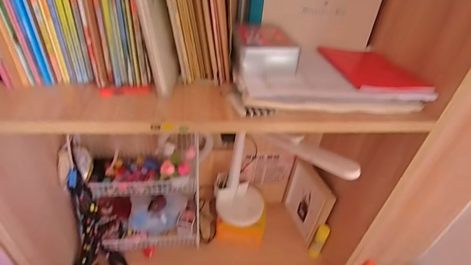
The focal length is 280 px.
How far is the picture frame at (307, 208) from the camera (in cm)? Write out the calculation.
Endpoints: (296, 158), (307, 246)
Physical span ≈ 26.1 cm
Apparent span = √((307 − 296)² + (246 − 158)²) = 89 px
Depth = focal length × physical span / apparent span = 280 × 26.1 / 89 = 82.1 cm
